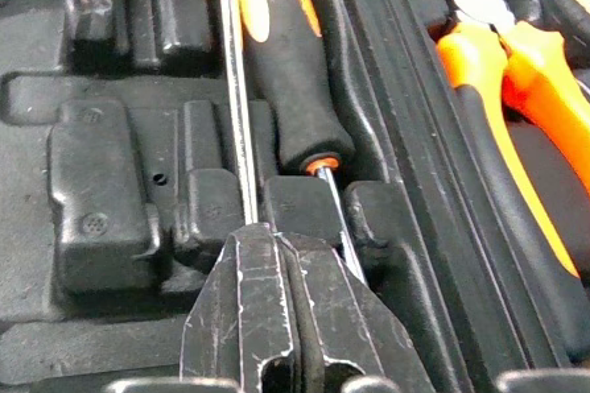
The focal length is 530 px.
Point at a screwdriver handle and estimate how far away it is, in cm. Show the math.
Position in the image: (285, 49)
Endpoints: (250, 62), (322, 42)
Apparent size = √((322 - 250)² + (62 - 42)²) = 75 px
True size ≈ 2.2 cm
Depth = focal length × true size / apparent size = 530 × 2.2 / 75 = 15.5 cm
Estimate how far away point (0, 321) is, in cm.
11.7
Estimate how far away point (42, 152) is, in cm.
13.9
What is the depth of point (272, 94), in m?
0.145
